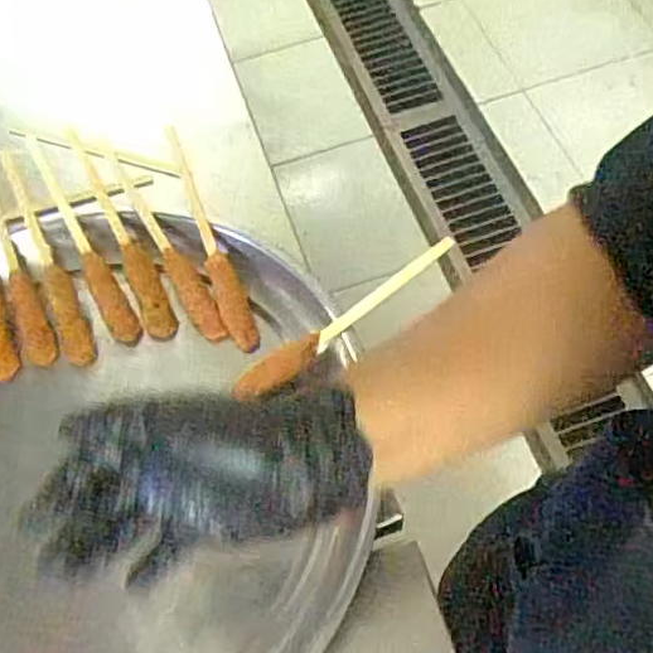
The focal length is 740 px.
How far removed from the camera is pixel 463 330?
0.370 metres

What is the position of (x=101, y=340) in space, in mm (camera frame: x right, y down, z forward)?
(-188, 12, 614)

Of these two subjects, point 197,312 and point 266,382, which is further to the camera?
point 197,312

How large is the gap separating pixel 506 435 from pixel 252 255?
0.317 m

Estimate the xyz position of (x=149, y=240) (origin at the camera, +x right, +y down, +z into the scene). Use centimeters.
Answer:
(-15.3, -7.4, 63.3)

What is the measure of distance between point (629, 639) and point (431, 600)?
0.627 ft

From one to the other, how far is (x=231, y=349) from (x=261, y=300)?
5.0 centimetres

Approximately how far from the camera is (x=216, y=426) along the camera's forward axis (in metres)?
0.341

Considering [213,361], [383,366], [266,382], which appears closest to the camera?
[383,366]

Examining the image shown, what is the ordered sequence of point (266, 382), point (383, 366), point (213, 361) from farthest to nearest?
point (213, 361), point (266, 382), point (383, 366)

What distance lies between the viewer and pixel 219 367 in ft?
1.995

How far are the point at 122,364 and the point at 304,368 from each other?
0.162 meters

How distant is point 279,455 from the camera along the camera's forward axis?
339mm

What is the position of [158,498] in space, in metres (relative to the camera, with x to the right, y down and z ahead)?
(-0.083, 0.085, 0.368)

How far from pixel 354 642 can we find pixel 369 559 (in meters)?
0.054

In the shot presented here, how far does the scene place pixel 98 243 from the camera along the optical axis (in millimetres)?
646

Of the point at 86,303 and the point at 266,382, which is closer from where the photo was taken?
the point at 266,382

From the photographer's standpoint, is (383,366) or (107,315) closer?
(383,366)

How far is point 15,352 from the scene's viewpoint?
0.611m

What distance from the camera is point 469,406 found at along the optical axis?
37.1 cm

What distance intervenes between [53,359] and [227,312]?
0.148 m

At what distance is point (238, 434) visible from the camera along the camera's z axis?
1.120ft

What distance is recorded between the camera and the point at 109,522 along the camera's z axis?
37.5 centimetres
